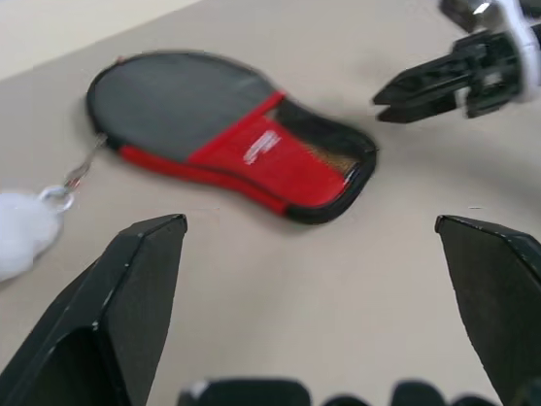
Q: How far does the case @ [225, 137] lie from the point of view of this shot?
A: 12.8 inches
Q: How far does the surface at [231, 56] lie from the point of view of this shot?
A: 17.2 inches
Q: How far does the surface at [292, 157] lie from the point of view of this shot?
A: 12.2 inches
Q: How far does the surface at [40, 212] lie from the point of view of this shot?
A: 9.6 inches
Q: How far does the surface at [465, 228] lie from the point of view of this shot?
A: 3.5 inches
